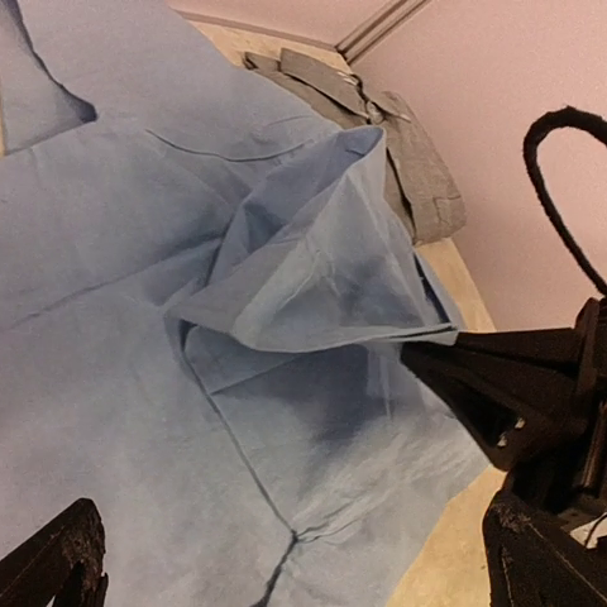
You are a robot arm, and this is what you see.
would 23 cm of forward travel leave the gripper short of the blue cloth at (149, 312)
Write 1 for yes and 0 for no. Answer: 0
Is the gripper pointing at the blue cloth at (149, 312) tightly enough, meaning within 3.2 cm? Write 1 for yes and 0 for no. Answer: 0
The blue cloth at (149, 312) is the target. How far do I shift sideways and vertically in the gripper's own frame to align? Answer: left by 7.6 cm and down by 2.2 cm
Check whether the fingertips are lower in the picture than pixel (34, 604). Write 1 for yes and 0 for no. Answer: 0
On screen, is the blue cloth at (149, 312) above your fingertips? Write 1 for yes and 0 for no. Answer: 1
